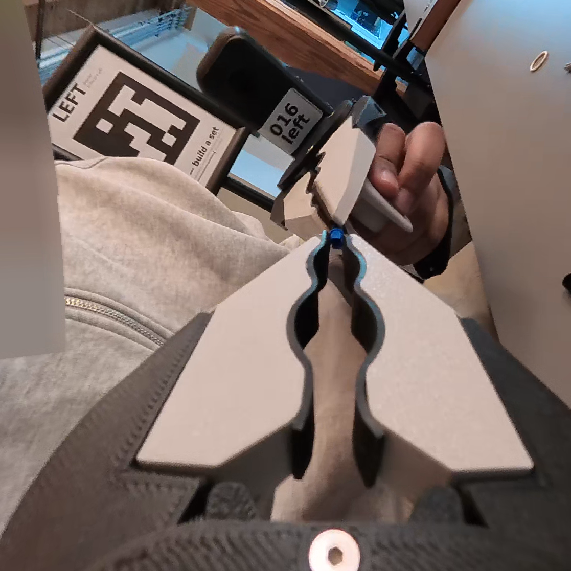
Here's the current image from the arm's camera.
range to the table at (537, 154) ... 250 mm
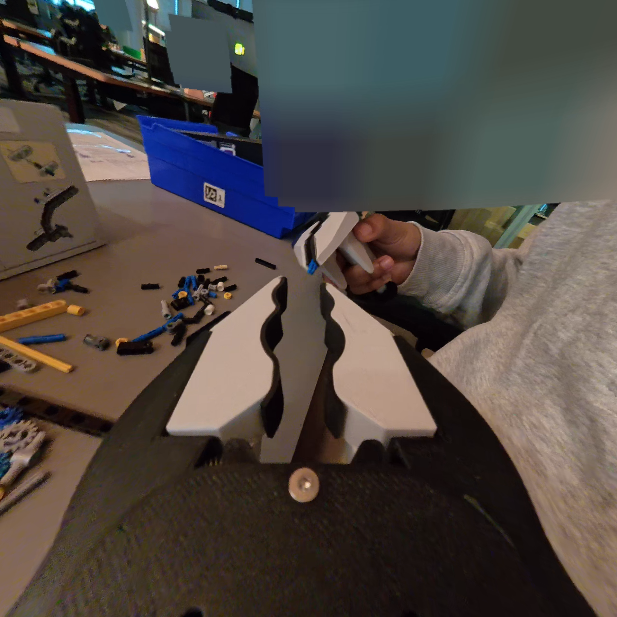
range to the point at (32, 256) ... 233 mm
